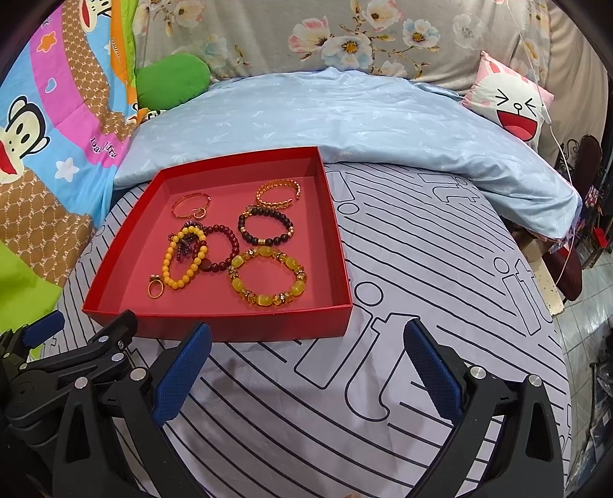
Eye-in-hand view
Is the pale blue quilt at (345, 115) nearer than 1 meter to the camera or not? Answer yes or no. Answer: Yes.
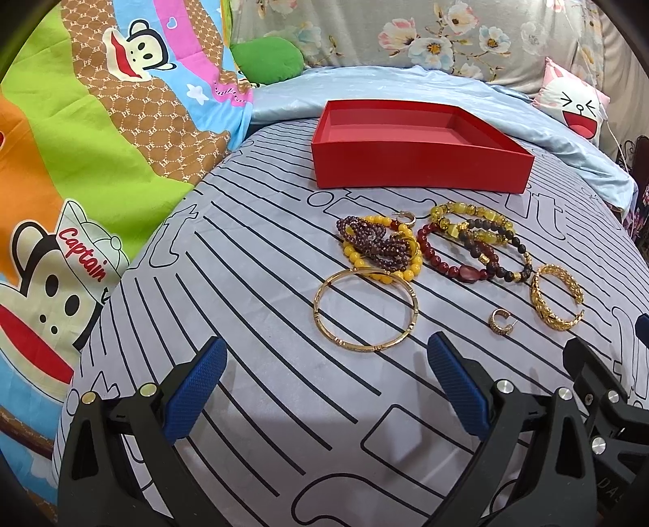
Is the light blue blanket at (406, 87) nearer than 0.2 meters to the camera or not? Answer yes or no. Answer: No.
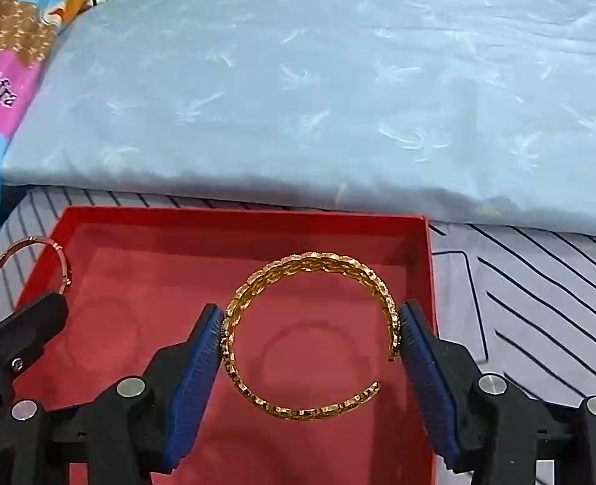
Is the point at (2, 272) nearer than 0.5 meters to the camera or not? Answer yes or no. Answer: Yes.
